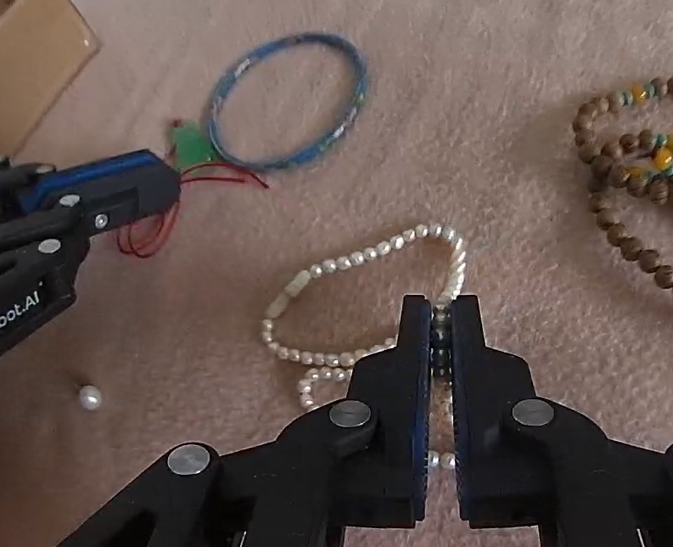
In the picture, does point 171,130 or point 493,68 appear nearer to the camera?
point 493,68

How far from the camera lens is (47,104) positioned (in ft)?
0.840

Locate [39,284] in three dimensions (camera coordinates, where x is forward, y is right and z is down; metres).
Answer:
(0.124, -0.080, 0.006)

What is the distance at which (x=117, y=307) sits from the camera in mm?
183

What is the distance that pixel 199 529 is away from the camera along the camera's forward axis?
0.066 metres

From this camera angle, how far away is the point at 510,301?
0.453ft

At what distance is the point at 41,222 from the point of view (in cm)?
13.8

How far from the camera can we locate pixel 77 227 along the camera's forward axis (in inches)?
5.80

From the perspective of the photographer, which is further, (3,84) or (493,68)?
(3,84)

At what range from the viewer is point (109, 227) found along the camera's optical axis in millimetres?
164

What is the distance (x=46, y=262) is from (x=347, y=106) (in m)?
0.118

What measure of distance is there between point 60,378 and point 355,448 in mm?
150

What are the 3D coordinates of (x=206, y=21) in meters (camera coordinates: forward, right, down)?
(0.239, -0.071, -0.123)

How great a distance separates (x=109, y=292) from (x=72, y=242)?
0.165 ft

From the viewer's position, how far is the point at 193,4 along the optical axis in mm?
251

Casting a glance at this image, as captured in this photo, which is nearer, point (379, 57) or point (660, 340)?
point (660, 340)

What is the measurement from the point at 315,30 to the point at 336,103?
0.155 feet
